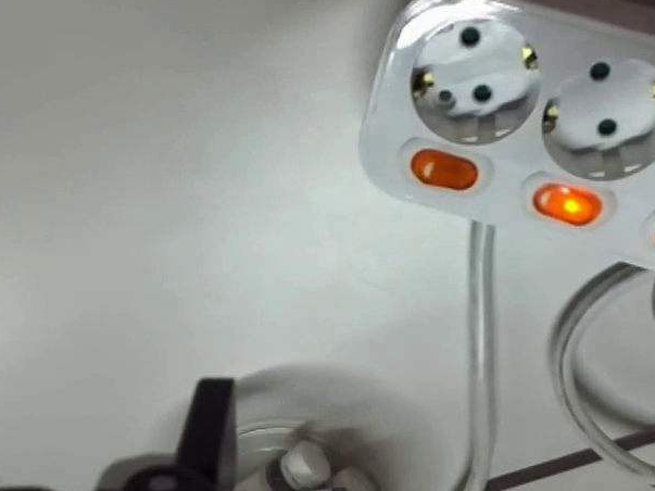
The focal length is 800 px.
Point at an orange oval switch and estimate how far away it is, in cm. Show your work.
Position in the image: (446, 172)
Edge pixels: (411, 162), (477, 178)
Size in the image = sqrt((477 - 411)**2 + (178 - 162)**2) = 68 px
Actual size ~ 2.2 cm
Distance = focal length * actual size / size in the image = 800 * 2.2 / 68 = 25.9 cm
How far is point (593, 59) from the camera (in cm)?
23.2
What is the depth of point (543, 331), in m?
0.34
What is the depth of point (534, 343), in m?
0.34
